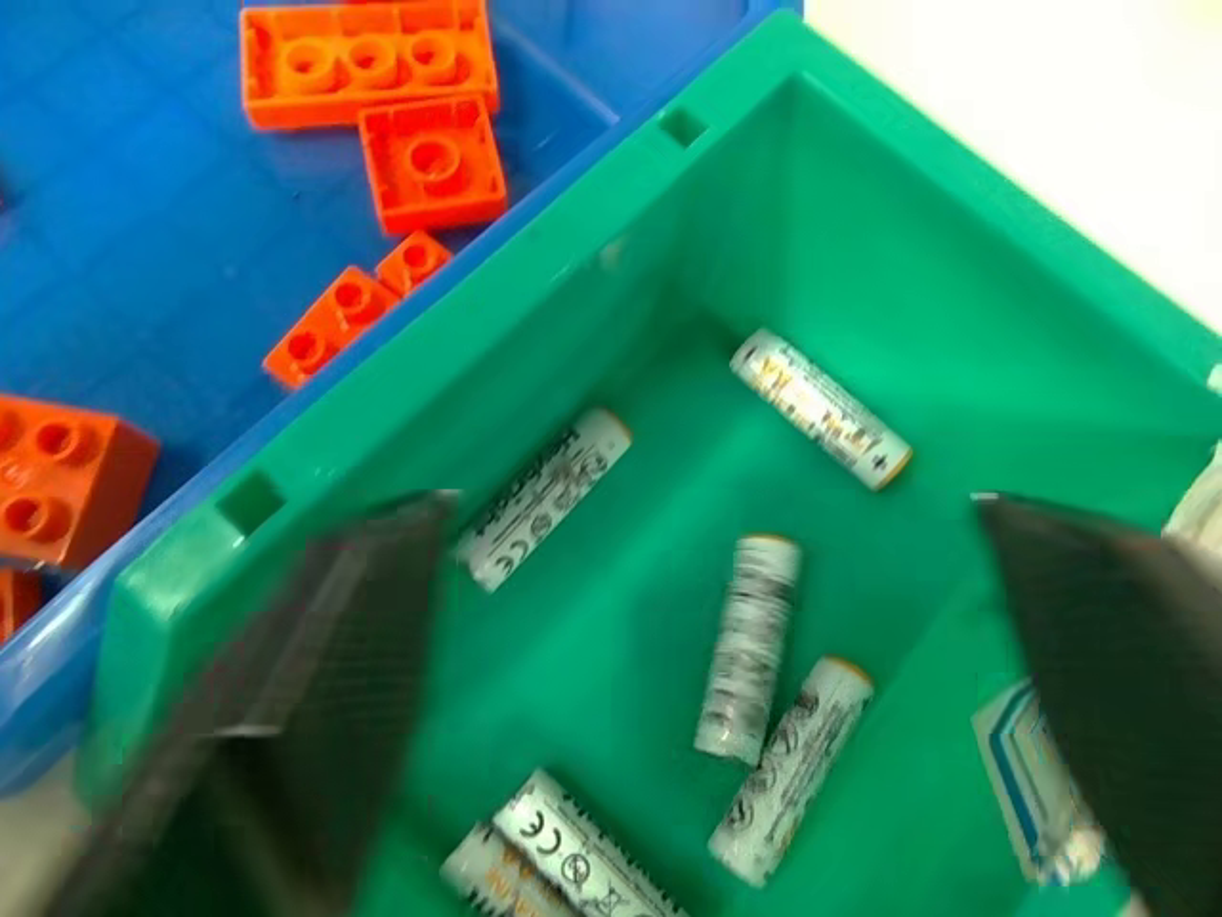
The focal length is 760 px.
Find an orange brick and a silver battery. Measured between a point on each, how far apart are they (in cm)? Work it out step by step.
Orange brick: at (73, 467), depth ≈ 15.1 cm
Silver battery: at (732, 726), depth ≈ 16.9 cm
Difference in the image plane ≈ 14.8 cm
Depth difference = 16.9 - 15.1 = 1.8 cm
Distance = sqrt(difference in the image plane^2 + depth difference^2) = sqrt(14.8^2 + 1.8^2) = 14.9 cm
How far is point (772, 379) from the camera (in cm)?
19.6
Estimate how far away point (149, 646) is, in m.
0.10
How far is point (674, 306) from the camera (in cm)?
19.1
